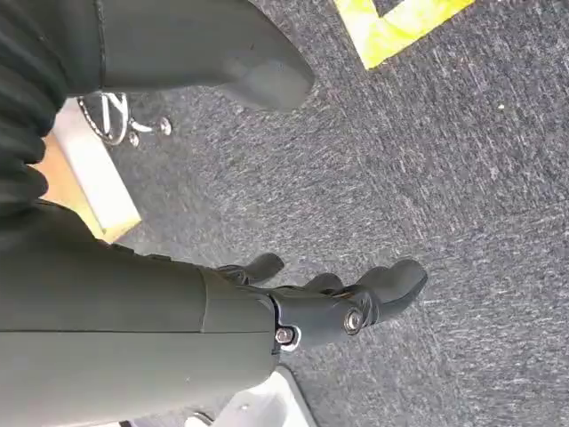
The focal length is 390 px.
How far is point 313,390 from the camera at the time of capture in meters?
1.037

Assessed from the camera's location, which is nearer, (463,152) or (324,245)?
(463,152)

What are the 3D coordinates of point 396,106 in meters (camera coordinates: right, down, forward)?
(0.183, -0.175, 0.614)

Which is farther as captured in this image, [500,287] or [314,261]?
[314,261]

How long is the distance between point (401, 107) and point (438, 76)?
7.5cm

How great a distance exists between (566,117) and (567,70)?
0.193 feet

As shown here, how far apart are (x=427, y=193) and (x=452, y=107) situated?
14.7 centimetres

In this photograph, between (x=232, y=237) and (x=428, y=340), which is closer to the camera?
(x=428, y=340)

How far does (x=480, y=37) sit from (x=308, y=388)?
0.923 metres

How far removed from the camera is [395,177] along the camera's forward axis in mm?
661

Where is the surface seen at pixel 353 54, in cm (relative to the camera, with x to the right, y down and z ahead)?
(11.6, -26.4, 63.2)

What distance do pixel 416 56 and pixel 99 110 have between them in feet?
3.118

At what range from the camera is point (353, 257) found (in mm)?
789

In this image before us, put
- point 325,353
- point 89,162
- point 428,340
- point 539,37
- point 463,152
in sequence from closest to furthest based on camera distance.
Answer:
point 539,37 → point 463,152 → point 428,340 → point 325,353 → point 89,162

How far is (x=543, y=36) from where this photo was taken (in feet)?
1.491

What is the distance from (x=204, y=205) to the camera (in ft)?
3.478

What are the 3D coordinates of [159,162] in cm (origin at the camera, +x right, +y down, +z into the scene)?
(-35.0, -14.5, 112.5)

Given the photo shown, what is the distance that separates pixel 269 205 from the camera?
35.15 inches

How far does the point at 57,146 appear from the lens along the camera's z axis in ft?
4.048

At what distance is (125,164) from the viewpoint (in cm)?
124.9

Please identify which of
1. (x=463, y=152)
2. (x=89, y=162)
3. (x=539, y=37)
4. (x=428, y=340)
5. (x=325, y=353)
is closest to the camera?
(x=539, y=37)

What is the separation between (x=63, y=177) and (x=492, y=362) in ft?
4.166

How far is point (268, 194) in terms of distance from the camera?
883 millimetres
